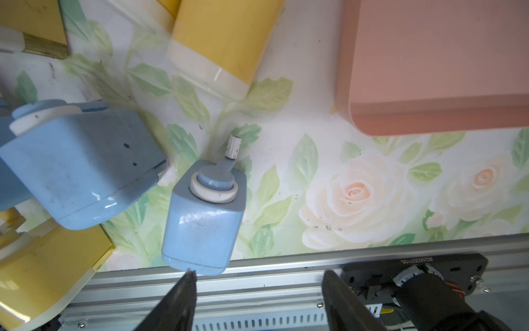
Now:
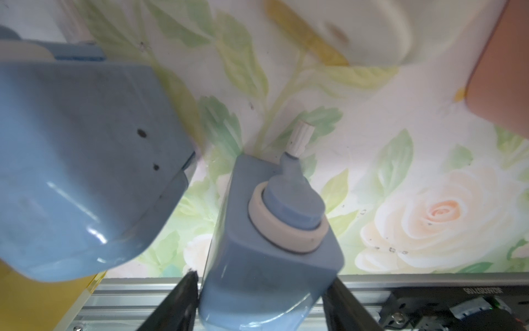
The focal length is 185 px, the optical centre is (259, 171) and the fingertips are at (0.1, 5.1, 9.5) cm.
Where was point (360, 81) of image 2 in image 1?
[266, 106]
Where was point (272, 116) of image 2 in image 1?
[215, 133]
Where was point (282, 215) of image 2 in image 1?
[207, 184]
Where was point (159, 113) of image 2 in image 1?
[139, 135]
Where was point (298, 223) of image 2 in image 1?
[218, 188]
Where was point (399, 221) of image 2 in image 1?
[325, 202]
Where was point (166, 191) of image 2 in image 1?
[140, 177]
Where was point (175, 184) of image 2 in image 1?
[147, 175]
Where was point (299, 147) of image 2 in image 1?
[232, 151]
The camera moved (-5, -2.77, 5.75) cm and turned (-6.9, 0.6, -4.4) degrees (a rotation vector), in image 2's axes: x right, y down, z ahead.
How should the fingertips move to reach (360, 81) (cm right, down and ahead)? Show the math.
In image 1: (266, 106)
Lens distortion: small
With the camera's turn undone = (266, 106) rotated by (6.9, -0.6, 4.4) degrees = (270, 81)
Parallax in x = 270 - 360 = -90 px
Pixels from centre = 270 - 259 = 11 px
Depth = (focal length * move right - pixels from centre * move ahead) / parallax = (185 * (-5) - 11 * 5.75) / (-90) = (-925 - 63.25) / (-90) = -988.25 / (-90) = 11.0 cm
Right of the camera: about 6.0 cm
Down from the camera: about -5.0 cm
Offset = (right, down, depth) - fingertips = (6.0, -5.0, 11.0) - (0.1, 5.1, 9.5) = (5.9, -10.1, 1.5) cm
If I closed now, would that point be between the fingertips? no
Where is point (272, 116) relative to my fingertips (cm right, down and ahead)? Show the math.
In image 1: (215, 133)
Lens distortion: small
With the camera's turn undone = (215, 133) rotated by (6.9, -0.6, 4.4) degrees = (215, 105)
Parallax in x = 215 - 272 = -57 px
Pixels from centre = 215 - 259 = -44 px
Depth = (focal length * move right - pixels from centre * move ahead) / parallax = (185 * (-5) - (-44) * 5.75) / (-57) = (-925 - (-253)) / (-57) = -672 / (-57) = 11.8 cm
Right of the camera: about 0.8 cm
Down from the camera: about -3.3 cm
Offset = (right, down, depth) - fingertips = (0.8, -3.3, 11.8) - (0.1, 5.1, 9.5) = (0.7, -8.4, 2.3) cm
If I closed now, would that point be between the fingertips? no
